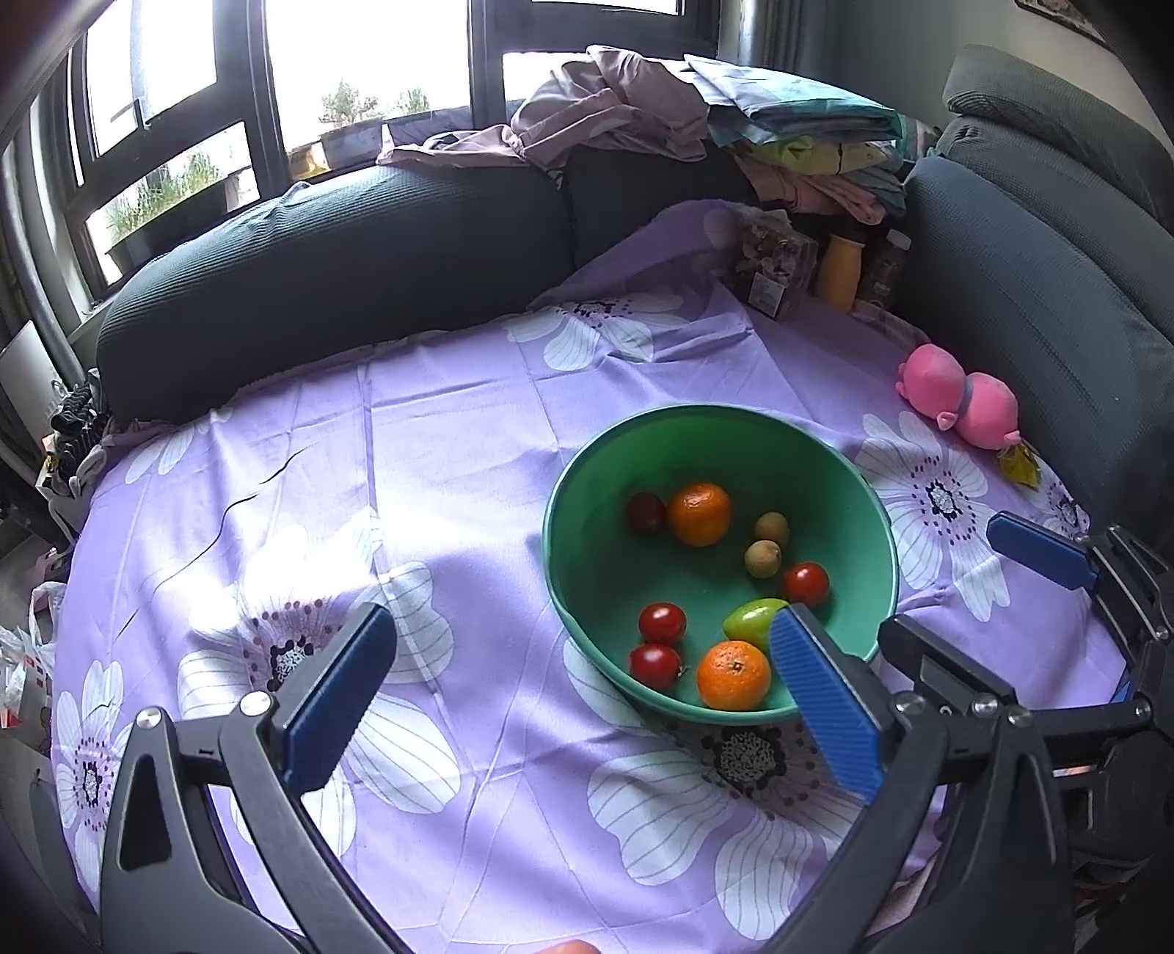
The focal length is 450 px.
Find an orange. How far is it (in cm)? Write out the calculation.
Pixel: (698, 511)
Edges: (667, 514), (731, 514)
Span in the image = 731 - 667 = 64 px
True span ≈ 4.2 cm
Depth = focal length × true span / span in the image = 450 × 4.2 / 64 = 29.5 cm
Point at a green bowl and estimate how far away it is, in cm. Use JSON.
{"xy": [605, 571], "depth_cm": 29.3}
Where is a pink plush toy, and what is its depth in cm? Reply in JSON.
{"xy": [960, 392], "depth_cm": 38.2}
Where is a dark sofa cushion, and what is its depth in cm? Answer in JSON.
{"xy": [368, 256], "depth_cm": 44.5}
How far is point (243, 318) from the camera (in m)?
0.415
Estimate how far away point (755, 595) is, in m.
0.282
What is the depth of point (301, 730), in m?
0.060
